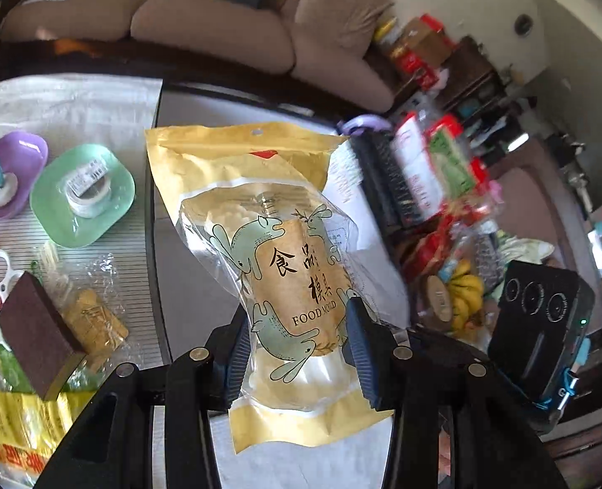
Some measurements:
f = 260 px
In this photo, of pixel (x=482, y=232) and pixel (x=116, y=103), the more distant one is pixel (x=482, y=232).
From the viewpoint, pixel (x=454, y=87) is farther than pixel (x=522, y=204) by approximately 19.3 in.
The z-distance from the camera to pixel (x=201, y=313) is 10.7 in.
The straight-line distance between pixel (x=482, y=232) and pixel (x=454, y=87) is 56.9 in.
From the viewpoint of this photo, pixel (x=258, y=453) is 9.0 in away.
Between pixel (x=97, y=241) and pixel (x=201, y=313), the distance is 5.9 in.
